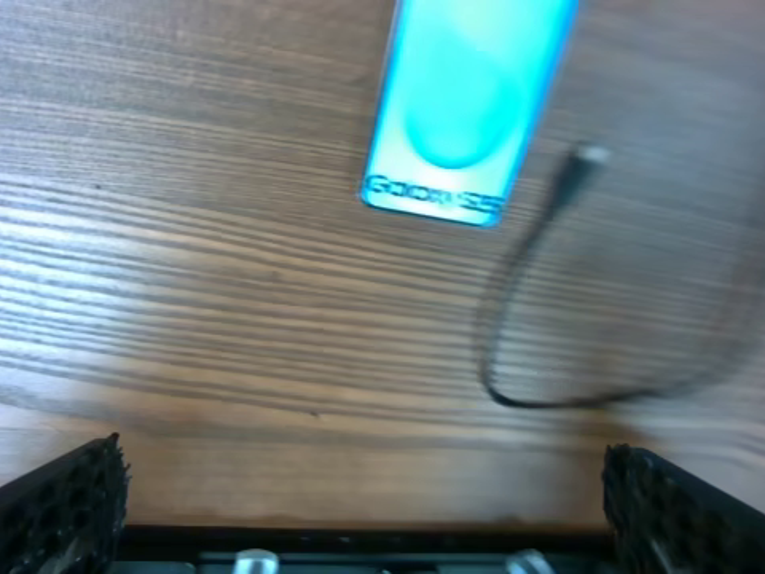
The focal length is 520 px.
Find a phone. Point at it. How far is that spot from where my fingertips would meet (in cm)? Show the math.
Where the fingertips would meet: at (370, 471), depth ≈ 9.5 cm
Phone: at (475, 48), depth ≈ 21.1 cm
Forward = object depth − fingertip depth = 21.1 − 9.5 = 11.6 cm
Right of the fingertips ≈ 4.2 cm
Down from the fingertips ≈ -13.2 cm
Distance = √(forward² + right² + down²) = √(11.6² + 4.2² + (-13.2)²) = 18.1 cm
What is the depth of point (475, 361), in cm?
30.7
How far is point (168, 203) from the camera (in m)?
0.237
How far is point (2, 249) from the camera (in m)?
0.238
